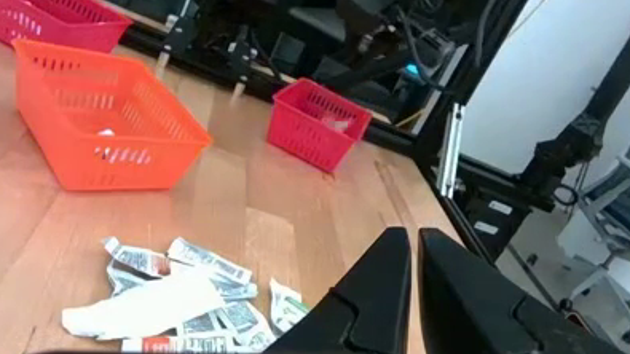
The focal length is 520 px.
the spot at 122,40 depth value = 27.9 inches
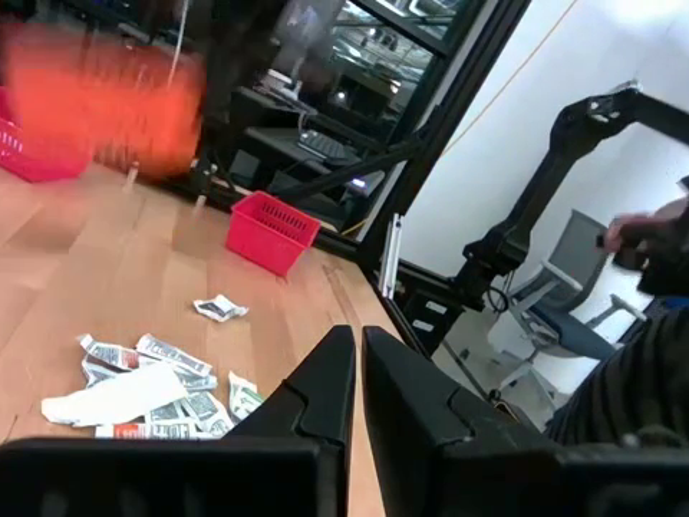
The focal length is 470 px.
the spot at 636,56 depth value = 98.7 inches
